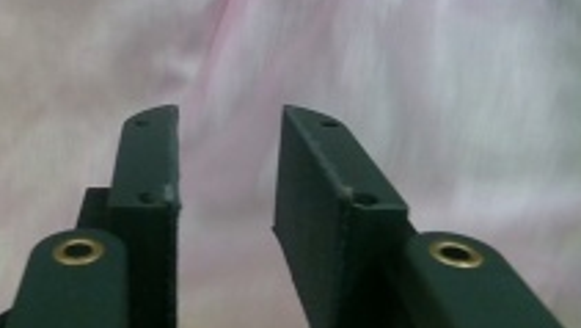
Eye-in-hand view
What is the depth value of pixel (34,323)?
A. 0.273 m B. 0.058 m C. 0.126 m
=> B
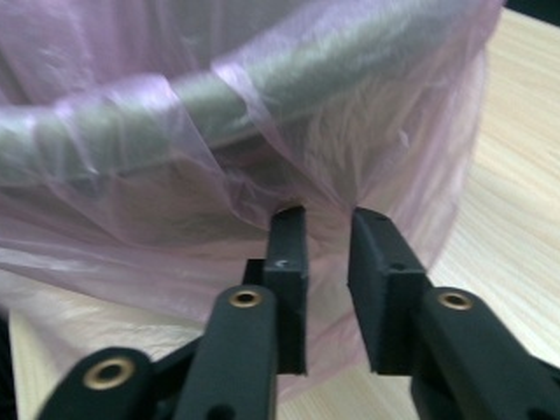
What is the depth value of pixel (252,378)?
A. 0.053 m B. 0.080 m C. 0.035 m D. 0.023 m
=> A
